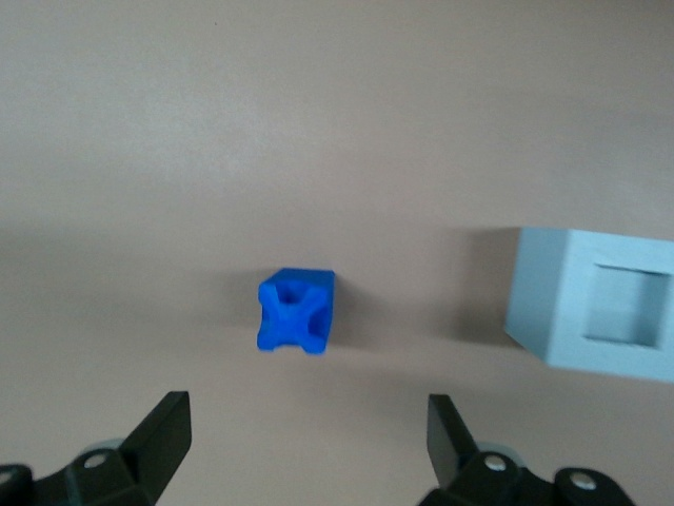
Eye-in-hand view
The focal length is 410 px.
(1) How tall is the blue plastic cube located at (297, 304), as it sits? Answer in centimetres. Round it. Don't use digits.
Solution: eight centimetres
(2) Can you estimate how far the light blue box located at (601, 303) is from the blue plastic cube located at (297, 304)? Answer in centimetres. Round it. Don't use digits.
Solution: twenty centimetres
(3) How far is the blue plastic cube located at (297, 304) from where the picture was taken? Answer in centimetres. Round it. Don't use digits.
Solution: twenty-six centimetres
